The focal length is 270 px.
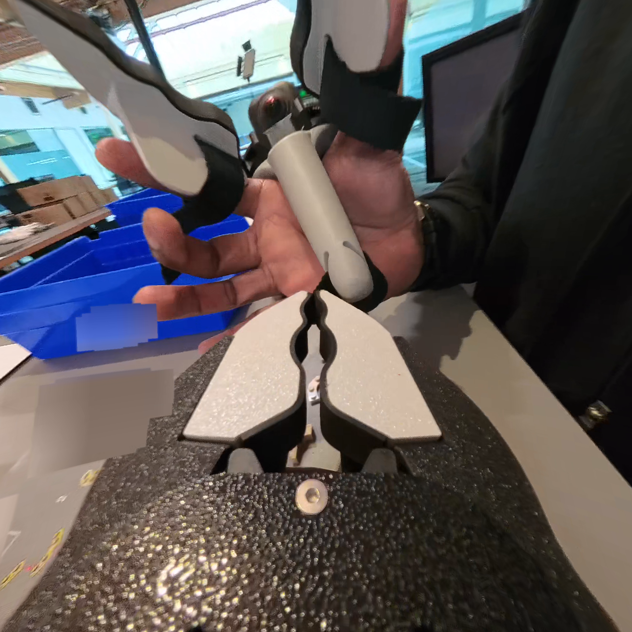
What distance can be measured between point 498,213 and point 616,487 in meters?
0.23

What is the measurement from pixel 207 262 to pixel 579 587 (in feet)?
0.59

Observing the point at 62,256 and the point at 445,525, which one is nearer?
the point at 445,525

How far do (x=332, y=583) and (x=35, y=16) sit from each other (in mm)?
177

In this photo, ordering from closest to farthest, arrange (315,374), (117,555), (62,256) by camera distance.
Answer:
1. (117,555)
2. (315,374)
3. (62,256)

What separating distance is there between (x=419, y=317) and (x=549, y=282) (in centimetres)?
10.8

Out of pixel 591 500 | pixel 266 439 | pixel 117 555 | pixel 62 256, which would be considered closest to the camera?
pixel 117 555

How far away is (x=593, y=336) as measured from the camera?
162 millimetres

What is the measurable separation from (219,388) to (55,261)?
506 millimetres

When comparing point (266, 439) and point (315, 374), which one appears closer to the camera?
point (266, 439)

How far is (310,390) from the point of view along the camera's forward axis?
8.92 inches

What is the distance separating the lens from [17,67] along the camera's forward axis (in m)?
4.32

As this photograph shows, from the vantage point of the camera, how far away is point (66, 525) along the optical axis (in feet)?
0.58

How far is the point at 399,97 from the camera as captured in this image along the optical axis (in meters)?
0.11

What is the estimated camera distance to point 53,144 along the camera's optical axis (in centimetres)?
481.5

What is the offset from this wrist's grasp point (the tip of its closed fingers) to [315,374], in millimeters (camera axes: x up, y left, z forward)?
(-64, 0, 101)

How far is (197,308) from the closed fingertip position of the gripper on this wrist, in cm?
7.6

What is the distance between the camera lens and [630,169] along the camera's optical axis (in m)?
0.14

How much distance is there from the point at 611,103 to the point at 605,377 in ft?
0.50

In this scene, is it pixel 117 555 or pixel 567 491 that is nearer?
pixel 117 555

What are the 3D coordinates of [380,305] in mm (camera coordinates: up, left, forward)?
(12, -75, 307)

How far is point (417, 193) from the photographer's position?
6.784 ft

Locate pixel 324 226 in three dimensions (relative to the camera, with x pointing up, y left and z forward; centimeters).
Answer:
(4.4, -0.4, 12.9)

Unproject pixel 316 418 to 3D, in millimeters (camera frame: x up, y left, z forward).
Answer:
(-80, -1, 208)

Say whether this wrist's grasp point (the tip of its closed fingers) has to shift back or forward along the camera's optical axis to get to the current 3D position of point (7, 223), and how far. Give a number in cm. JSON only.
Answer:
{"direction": "forward", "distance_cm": 198.4}

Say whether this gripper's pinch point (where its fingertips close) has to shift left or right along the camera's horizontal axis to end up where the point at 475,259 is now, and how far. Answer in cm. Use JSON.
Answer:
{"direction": "right", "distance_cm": 15.5}

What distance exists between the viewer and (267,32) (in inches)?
180.12
